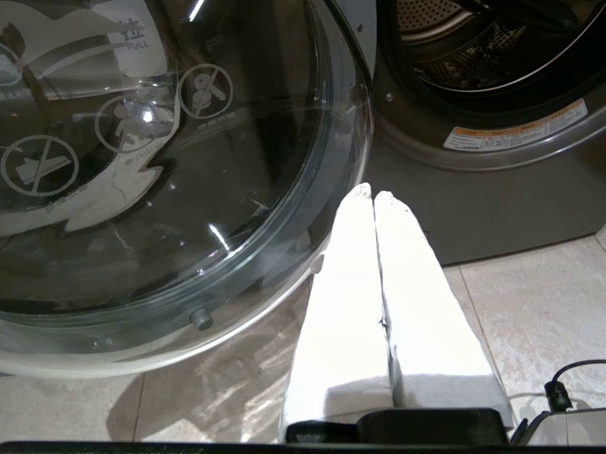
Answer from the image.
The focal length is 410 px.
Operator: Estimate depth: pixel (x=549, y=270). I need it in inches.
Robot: About 33.6 in
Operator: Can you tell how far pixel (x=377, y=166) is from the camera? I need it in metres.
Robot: About 0.638 m
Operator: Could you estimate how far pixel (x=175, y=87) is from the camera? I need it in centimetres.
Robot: About 37.2 cm
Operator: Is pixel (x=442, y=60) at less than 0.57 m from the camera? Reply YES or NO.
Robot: NO
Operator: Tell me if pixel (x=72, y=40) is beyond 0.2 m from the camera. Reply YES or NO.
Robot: YES
